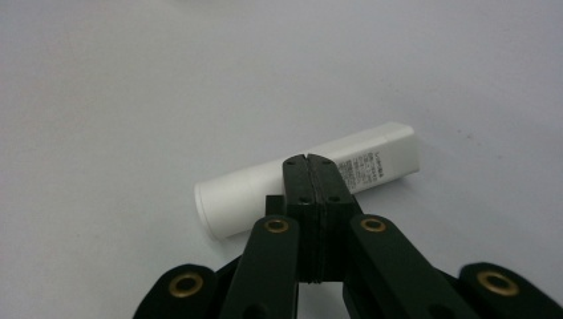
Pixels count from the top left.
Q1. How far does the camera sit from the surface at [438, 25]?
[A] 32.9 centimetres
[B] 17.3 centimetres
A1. B

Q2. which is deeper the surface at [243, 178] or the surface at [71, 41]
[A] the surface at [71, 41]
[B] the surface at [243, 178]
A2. A

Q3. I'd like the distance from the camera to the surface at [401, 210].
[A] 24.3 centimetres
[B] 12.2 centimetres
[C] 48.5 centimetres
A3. B

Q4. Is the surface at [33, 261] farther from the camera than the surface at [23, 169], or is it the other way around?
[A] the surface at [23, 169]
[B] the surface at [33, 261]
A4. A

